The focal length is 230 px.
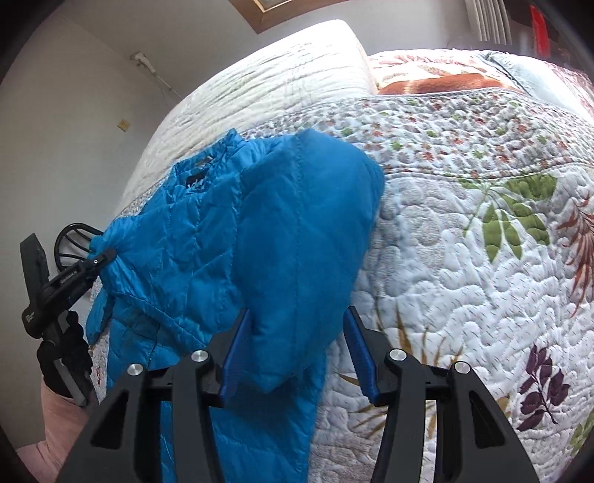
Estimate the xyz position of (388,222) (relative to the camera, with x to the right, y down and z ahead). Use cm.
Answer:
(7.4, -2.5, 17.4)

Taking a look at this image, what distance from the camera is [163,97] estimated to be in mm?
1268

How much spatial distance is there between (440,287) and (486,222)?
0.08m

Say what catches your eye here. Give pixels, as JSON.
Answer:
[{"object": "jacket", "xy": [297, 241]}, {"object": "dark chair", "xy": [71, 241]}]

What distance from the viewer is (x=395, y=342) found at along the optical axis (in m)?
0.14

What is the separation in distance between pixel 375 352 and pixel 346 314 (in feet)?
0.10

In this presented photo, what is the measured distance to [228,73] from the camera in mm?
536

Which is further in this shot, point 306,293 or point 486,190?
point 486,190

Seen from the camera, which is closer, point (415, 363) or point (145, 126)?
point (415, 363)

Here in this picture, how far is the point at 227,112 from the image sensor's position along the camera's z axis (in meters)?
0.38

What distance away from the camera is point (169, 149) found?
1.554 ft

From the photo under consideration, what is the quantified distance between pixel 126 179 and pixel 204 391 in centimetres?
165.7

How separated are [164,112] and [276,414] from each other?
6.706 feet

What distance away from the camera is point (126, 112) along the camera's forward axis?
105.2 centimetres

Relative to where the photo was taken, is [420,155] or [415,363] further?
[420,155]

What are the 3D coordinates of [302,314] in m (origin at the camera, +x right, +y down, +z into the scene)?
(0.003, 0.033, 0.118)

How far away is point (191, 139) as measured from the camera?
0.41m

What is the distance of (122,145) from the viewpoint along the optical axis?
3.592 ft
